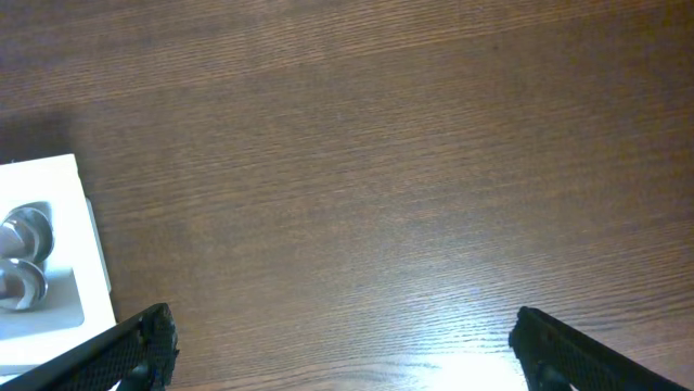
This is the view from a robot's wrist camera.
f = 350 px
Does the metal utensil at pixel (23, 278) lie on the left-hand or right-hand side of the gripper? left
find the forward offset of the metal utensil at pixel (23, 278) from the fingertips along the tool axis 128 millimeters
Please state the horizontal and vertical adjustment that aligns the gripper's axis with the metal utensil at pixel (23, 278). 230 millimeters to the left, 87 millimeters down
